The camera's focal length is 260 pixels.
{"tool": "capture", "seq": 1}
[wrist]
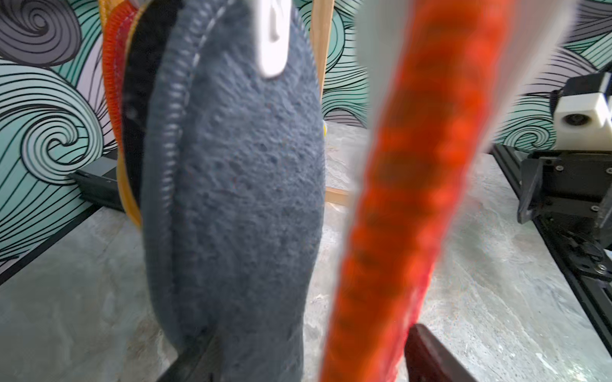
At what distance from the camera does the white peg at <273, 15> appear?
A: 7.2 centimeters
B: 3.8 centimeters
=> A: 7.2 centimeters
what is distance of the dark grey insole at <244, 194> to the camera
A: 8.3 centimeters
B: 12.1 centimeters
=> A: 8.3 centimeters
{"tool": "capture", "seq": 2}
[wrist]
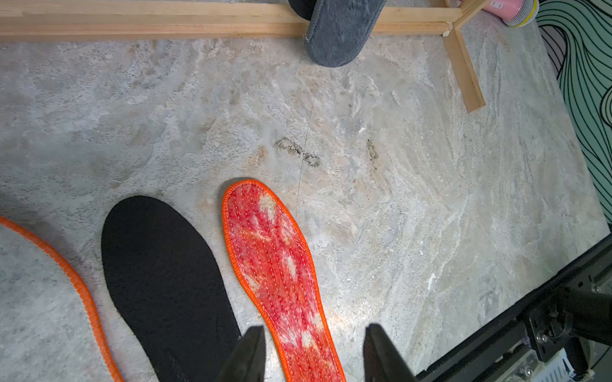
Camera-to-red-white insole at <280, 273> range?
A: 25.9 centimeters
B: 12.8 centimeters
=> A: 25.9 centimeters
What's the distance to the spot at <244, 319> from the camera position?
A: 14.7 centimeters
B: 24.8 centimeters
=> B: 24.8 centimeters
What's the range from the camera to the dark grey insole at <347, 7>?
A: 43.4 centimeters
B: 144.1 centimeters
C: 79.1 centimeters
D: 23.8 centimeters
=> D: 23.8 centimeters
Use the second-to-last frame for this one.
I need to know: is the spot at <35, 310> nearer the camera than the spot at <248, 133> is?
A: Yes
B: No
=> B: No
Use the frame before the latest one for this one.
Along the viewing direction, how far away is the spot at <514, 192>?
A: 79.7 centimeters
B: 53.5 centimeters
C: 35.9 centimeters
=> B: 53.5 centimeters
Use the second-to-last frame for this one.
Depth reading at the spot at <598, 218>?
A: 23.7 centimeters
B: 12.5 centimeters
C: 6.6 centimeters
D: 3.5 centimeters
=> A: 23.7 centimeters
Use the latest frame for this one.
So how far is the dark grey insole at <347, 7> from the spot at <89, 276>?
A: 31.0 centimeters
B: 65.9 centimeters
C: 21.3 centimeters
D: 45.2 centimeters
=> A: 31.0 centimeters
